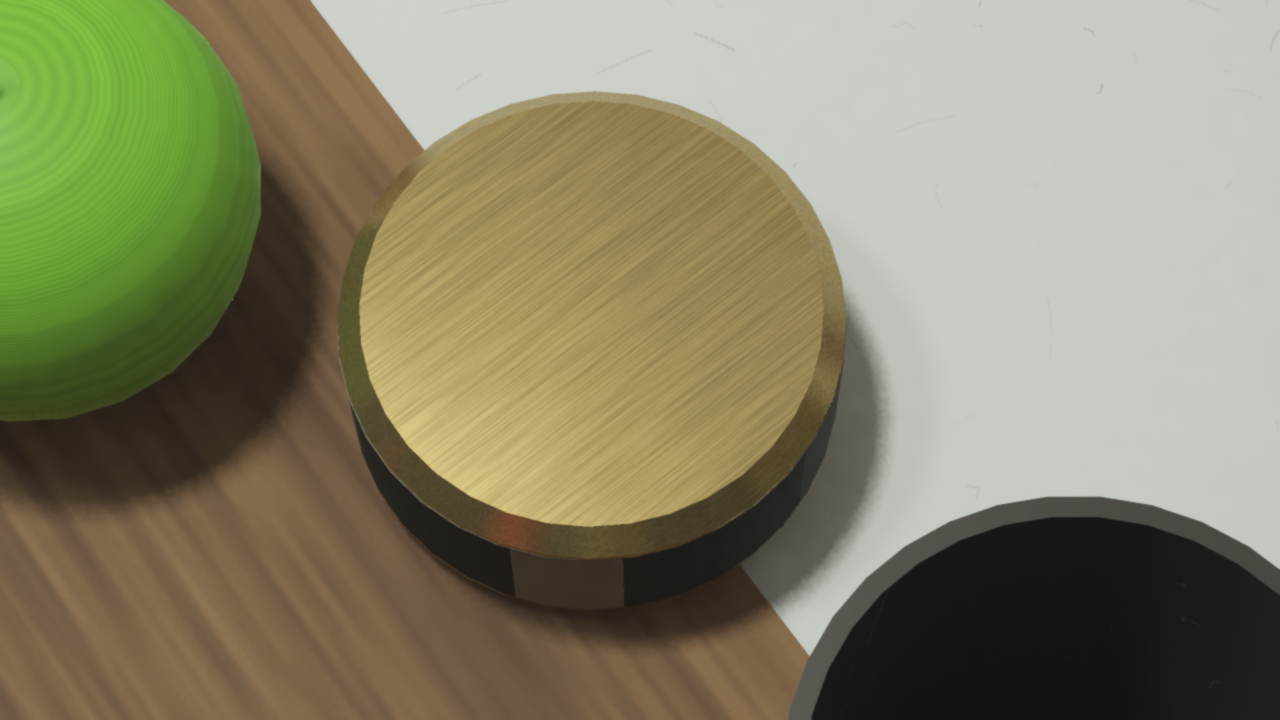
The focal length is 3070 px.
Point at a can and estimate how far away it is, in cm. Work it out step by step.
Location: (592, 349)
Opposite edges: (538, 97), (657, 601)
Size in the image = √((657 - 538)² + (601 - 97)²) = 518 px
True size ≈ 8.8 cm
Distance from the camera = focal length × true size / size in the image = 3070 × 8.8 / 518 = 52.2 cm
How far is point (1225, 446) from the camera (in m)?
0.538
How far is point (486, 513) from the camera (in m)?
0.497
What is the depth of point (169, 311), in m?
0.498
